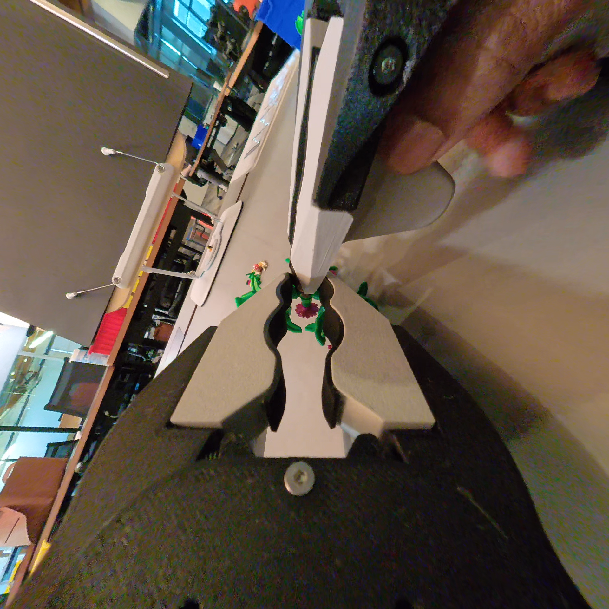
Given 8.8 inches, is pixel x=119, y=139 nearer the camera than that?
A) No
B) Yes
A) No
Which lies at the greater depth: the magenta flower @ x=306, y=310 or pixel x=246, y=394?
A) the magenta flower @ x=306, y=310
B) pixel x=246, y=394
A) the magenta flower @ x=306, y=310
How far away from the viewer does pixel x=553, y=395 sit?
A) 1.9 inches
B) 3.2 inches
B) 3.2 inches
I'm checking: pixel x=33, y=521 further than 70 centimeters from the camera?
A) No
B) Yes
B) Yes
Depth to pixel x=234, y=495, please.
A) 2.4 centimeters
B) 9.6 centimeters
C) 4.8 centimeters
C) 4.8 centimeters
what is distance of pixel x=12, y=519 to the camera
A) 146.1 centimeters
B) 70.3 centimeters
A) 146.1 centimeters
